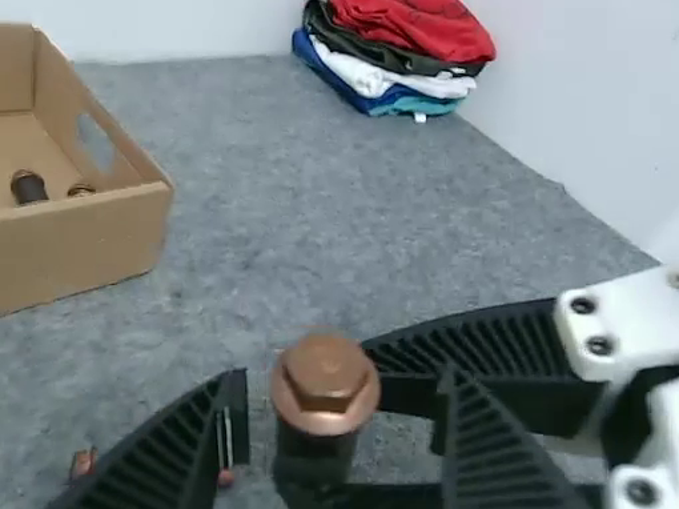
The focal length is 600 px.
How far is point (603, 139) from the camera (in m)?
0.628
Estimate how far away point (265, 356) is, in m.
0.357
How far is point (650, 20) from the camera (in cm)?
56.4
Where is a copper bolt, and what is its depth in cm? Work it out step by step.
Location: (324, 377)
Opposite edges: (272, 384), (378, 384)
Apparent size = 378 - 272 = 106 px
Actual size ≈ 2.1 cm
Distance from the camera = focal length × actual size / apparent size = 600 × 2.1 / 106 = 11.9 cm
